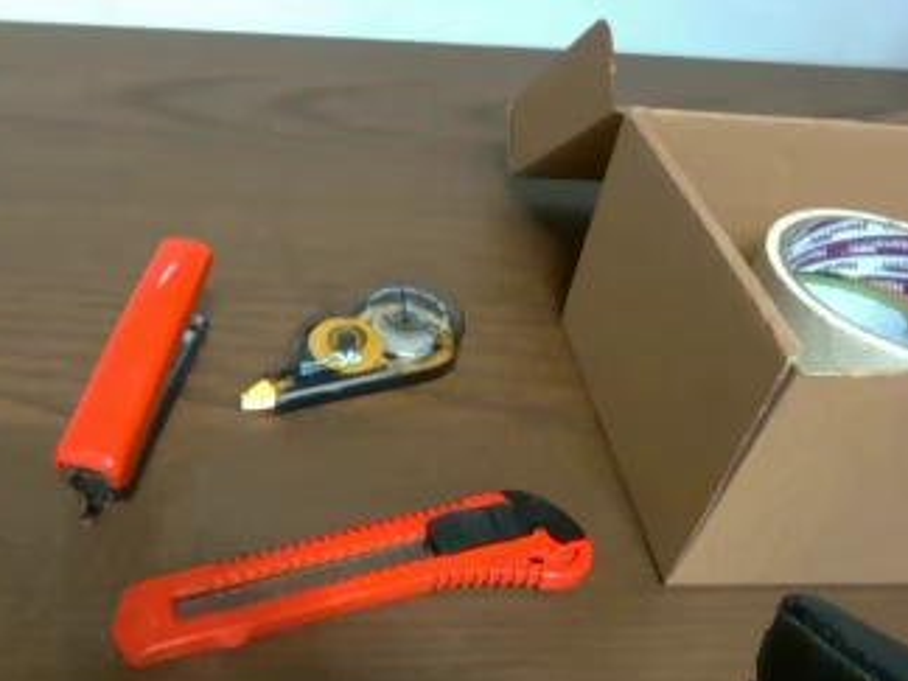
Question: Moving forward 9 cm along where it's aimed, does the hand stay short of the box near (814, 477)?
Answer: Yes

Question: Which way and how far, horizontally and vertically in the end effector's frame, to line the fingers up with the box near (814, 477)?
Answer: 13.4 cm right, 7.7 cm down

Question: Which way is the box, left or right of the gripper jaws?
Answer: Right

